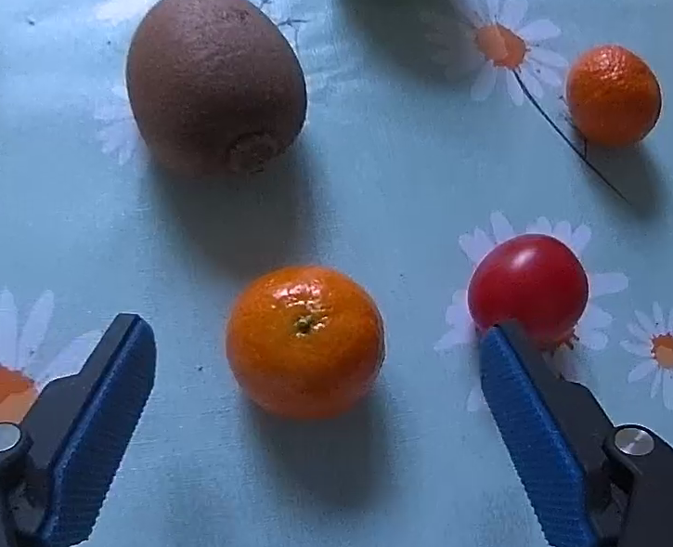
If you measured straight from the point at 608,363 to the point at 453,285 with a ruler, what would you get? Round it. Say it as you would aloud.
Six centimetres.

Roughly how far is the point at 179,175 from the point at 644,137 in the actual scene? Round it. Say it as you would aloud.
Sixteen centimetres.

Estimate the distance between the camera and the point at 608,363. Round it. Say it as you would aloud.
Sixteen centimetres.

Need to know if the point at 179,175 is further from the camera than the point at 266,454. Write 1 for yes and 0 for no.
1

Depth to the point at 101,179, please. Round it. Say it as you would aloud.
Sixteen centimetres.

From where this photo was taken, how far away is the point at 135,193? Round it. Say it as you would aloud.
Sixteen centimetres.

